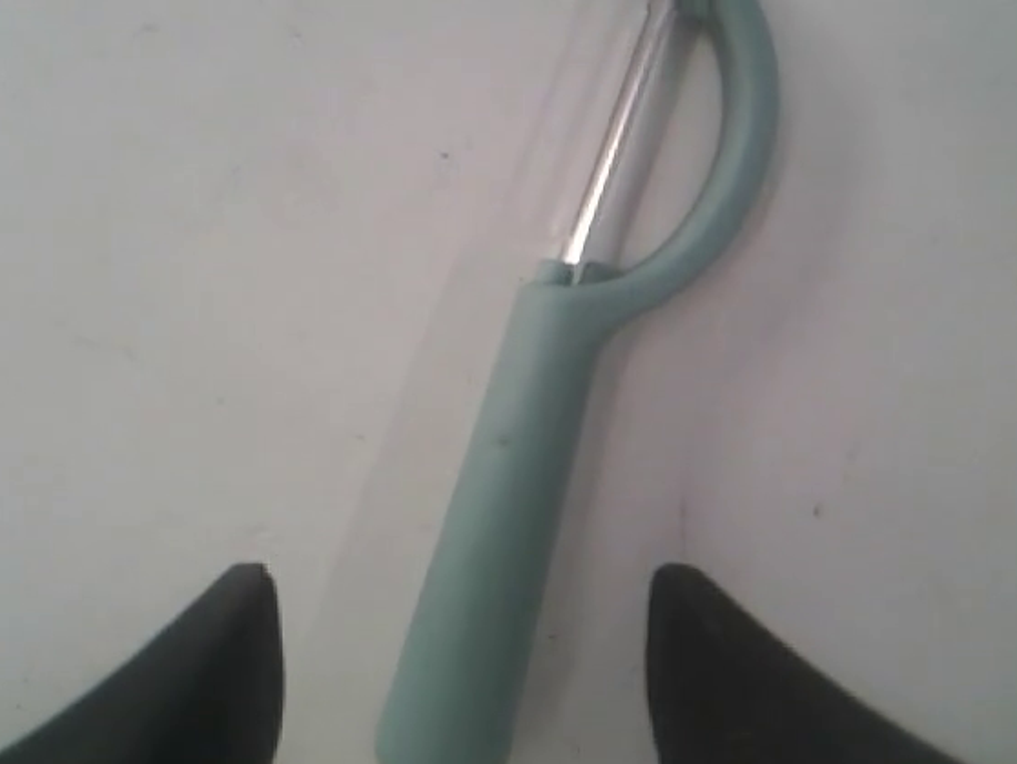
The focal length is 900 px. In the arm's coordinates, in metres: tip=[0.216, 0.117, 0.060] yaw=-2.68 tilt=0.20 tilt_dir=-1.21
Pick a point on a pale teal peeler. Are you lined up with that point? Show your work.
Pale teal peeler: at (516, 495)
Spot straight below the gripper: (445, 542)
Gap right in the image ≈ 0.013 m
Gap up in the image ≈ 0.009 m
Image right, in the arm's axes = (cos(yaw), sin(yaw)) = (cos(-2.68), sin(-2.68)) = (-0.895, -0.445)
Image up, in the arm's axes = (-sin(yaw), cos(yaw)) = (0.445, -0.895)
Move = gap right * image right + gap up * image up = 0.013 * (-0.895, -0.445) + 0.009 * (0.445, -0.895) = (-0.008, -0.014) m
Goal = tip + move = (0.216, 0.117) + (-0.008, -0.014) = (0.208, 0.103) m
Distance to move = sqrt((-0.008)^2 + (-0.014)^2) = 0.016 m
Lined up (within 0.02 m)? 0.016 < 0.02, so yes
